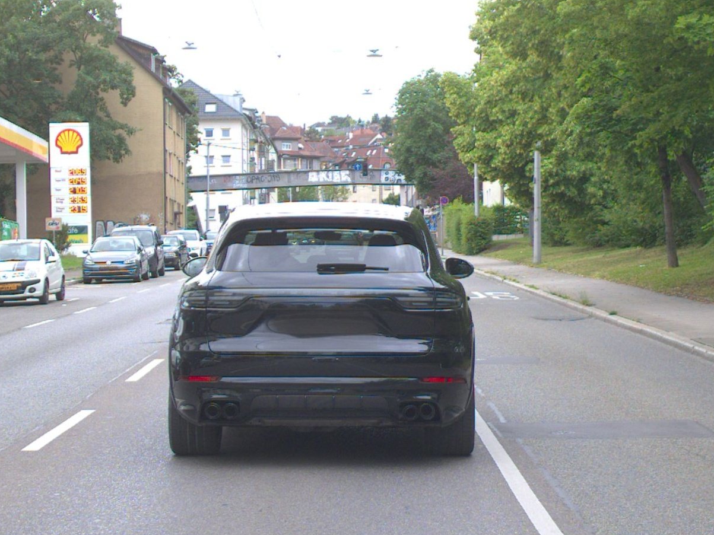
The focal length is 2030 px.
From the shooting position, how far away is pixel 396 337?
12.1 metres

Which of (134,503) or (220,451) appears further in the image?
(220,451)

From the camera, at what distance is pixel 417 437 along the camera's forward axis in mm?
12363

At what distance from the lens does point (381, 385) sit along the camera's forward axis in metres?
12.1

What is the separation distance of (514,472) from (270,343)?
1.77 m

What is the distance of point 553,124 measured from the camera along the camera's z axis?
204ft

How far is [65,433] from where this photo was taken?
584 inches

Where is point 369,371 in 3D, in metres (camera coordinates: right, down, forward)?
(0.07, 0.61, 12.06)

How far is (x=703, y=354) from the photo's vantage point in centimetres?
2412

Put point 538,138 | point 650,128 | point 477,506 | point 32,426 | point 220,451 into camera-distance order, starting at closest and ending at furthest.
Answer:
point 477,506 → point 220,451 → point 32,426 → point 650,128 → point 538,138

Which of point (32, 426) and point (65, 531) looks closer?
point (65, 531)

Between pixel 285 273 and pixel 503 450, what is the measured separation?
8.33 feet

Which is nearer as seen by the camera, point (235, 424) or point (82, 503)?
point (82, 503)

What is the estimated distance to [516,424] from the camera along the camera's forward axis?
15840 millimetres

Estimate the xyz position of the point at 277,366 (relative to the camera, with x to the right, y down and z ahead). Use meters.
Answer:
(-0.47, 0.58, 12.03)

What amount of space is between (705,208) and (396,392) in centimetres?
4584

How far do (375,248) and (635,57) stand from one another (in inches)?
1201

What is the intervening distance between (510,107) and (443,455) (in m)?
62.0

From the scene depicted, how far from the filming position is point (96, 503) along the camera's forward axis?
11.1 meters

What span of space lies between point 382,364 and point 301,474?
98 centimetres

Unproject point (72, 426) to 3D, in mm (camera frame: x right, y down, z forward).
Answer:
(-2164, 1201, 15519)

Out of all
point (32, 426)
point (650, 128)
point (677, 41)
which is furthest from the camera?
point (650, 128)

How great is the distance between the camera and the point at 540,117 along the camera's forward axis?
203 feet
